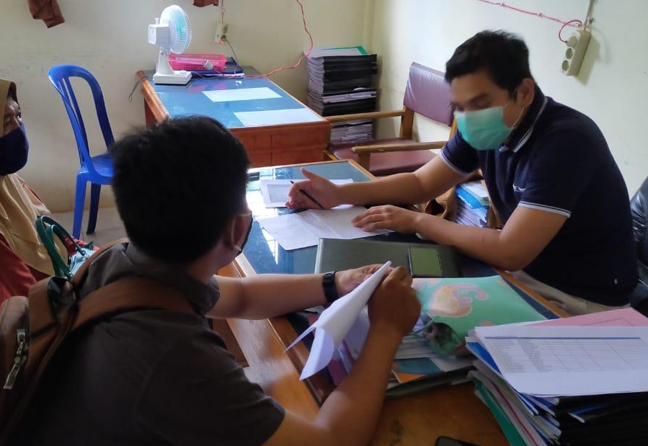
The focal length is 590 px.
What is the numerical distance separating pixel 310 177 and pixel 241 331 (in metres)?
0.50

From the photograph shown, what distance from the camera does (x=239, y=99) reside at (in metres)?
2.86

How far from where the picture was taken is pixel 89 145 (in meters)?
3.40

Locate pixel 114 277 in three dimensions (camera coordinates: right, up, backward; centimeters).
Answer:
(-29, -8, -80)

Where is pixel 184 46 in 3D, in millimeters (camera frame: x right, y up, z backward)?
(-735, 928, -3012)

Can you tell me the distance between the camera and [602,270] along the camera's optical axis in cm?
152

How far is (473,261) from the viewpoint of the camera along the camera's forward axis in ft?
4.53

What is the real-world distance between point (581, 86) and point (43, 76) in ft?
8.77

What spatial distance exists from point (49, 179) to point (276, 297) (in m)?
2.74

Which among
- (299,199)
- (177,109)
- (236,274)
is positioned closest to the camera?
(236,274)

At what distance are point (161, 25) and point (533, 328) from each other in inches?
102

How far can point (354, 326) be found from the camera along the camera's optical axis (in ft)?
3.30

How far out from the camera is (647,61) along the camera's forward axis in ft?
6.55

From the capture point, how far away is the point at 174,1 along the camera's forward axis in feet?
10.6

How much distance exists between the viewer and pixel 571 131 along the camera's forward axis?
1.40 metres

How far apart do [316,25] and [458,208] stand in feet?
5.29

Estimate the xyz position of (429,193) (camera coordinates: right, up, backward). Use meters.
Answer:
(0.31, 0.09, -1.77)

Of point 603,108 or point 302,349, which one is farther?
point 603,108

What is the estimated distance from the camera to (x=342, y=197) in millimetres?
1592

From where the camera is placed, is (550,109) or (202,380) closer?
(202,380)

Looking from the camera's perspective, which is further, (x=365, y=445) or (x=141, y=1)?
(x=141, y=1)

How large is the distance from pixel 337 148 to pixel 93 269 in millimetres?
2341

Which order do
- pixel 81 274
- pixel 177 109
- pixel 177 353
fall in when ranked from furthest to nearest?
1. pixel 177 109
2. pixel 81 274
3. pixel 177 353
